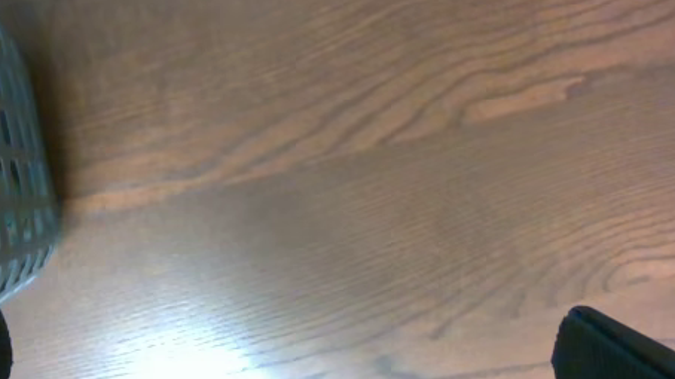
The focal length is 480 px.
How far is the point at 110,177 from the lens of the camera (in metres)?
0.41

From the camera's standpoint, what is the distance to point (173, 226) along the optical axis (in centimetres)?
41.4

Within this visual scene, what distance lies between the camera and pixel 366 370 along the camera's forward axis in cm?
43.6

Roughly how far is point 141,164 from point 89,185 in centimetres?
4.9

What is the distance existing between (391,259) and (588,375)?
351 mm

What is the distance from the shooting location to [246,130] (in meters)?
0.42

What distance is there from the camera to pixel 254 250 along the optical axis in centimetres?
42.3

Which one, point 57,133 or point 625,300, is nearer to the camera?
point 57,133

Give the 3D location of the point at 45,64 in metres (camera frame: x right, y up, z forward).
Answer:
(-0.258, 0.110, 0.399)

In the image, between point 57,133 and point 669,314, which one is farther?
point 669,314

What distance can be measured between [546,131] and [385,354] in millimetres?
249

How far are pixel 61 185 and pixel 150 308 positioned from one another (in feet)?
0.44

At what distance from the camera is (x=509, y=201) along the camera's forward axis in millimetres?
453

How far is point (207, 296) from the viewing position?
0.42 metres

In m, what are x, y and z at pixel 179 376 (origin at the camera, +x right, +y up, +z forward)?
(-0.139, -0.164, 0.415)

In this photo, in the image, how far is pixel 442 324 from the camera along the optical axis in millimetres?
445

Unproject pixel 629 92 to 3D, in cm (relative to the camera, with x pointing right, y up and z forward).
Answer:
(26.9, 9.0, 46.8)

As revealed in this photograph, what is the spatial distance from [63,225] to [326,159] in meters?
0.24

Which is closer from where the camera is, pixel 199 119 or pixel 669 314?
pixel 199 119

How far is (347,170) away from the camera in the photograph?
1.423 ft

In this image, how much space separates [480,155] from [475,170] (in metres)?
0.01
